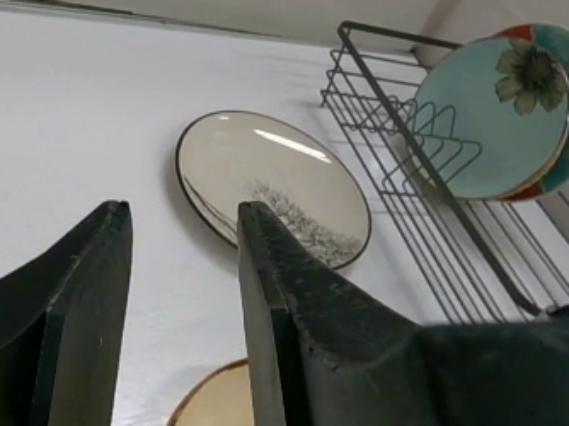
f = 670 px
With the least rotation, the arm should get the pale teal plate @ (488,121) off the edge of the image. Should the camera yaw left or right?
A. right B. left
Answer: B
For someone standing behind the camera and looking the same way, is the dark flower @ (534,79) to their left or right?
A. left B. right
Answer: B
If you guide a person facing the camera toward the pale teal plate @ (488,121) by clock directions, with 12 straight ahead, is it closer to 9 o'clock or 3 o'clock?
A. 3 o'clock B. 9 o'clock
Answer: B
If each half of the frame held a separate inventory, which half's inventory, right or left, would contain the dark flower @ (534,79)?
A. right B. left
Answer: A
